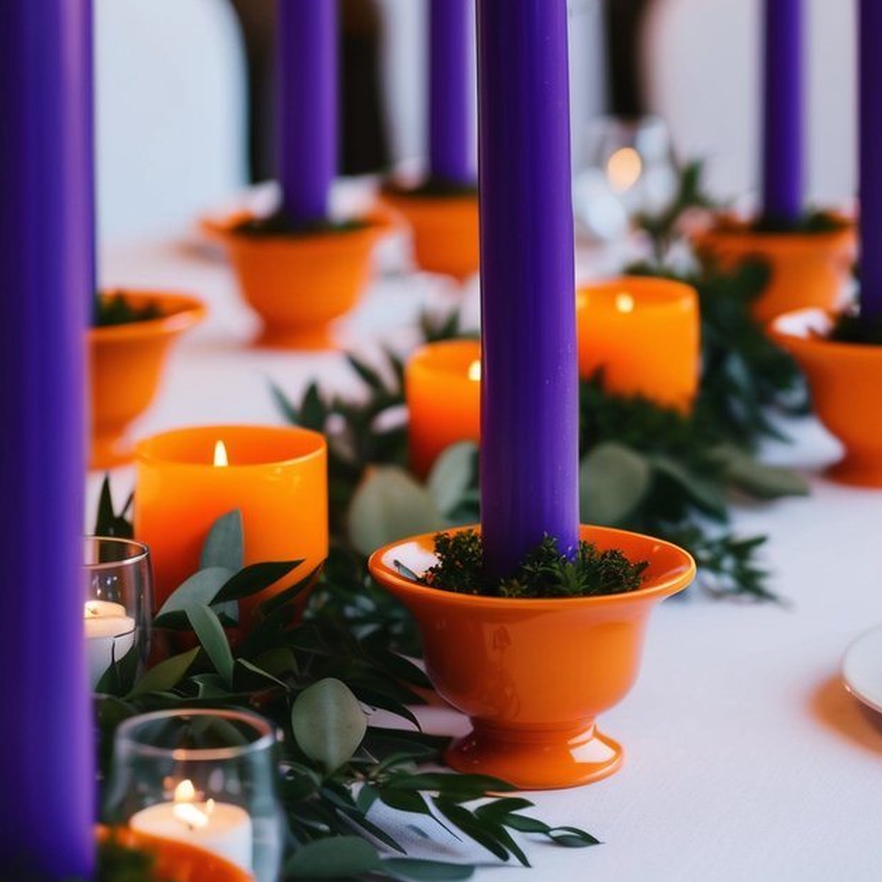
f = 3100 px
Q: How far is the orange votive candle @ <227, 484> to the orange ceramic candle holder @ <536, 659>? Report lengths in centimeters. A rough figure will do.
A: 15 cm
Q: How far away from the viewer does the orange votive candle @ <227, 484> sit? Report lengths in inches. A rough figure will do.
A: 44 in
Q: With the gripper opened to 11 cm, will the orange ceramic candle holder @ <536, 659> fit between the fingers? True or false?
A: True
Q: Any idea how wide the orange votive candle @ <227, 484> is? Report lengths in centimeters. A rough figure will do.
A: 7 cm
